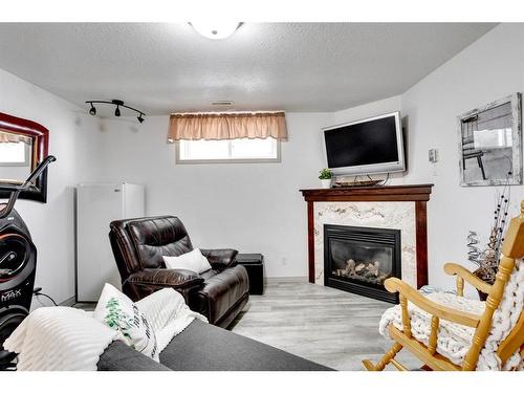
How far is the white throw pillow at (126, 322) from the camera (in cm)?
120.2
